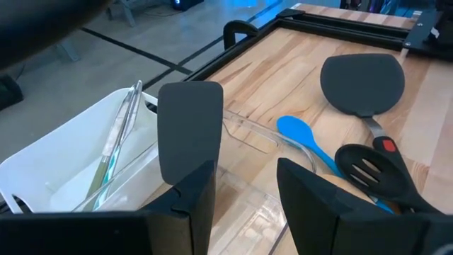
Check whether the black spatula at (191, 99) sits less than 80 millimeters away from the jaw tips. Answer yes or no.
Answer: no
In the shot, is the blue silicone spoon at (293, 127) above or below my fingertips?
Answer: above
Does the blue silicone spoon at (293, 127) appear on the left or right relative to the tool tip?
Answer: right
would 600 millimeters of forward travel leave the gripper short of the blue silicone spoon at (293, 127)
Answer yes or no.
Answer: no
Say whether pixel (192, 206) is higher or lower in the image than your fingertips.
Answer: lower
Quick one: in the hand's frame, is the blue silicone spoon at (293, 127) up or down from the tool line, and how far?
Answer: down by 62 millimeters
